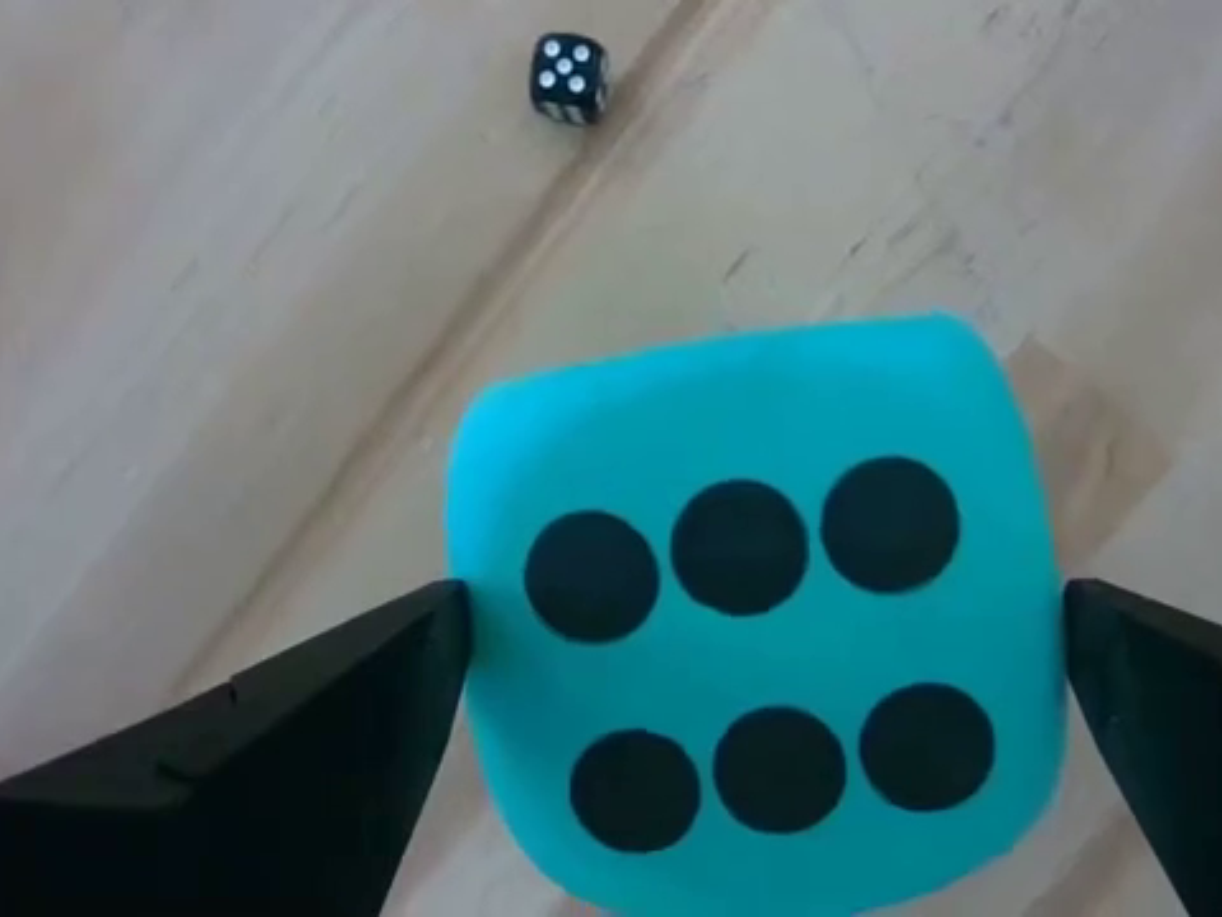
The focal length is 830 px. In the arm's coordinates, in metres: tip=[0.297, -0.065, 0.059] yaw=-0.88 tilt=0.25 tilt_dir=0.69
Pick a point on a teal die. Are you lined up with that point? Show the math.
Teal die: pixel (752, 612)
Spot straight below the gripper: (771, 609)
Gap right in the picture ≈ -0.003 m
Gap up in the picture ≈ 0.001 m
Picture right, in the arm's axes = (cos(yaw), sin(yaw)) = (cos(-0.88), sin(-0.88)) = (0.637, -0.771)
Picture up, in the arm's axes = (-sin(yaw), cos(yaw)) = (0.771, 0.637)
Move = gap right × picture right + gap up × picture up = -0.003 × (0.637, -0.771) + 0.001 × (0.771, 0.637) = (-0.001, 0.003) m
Target = tip + move = (0.297, -0.065) + (-0.001, 0.003) = (0.296, -0.062) m
Distance to move = √((-0.001)² + 0.003²) = 0.003 m
Lined up (within 0.02 m)? 0.003 < 0.02, so yes
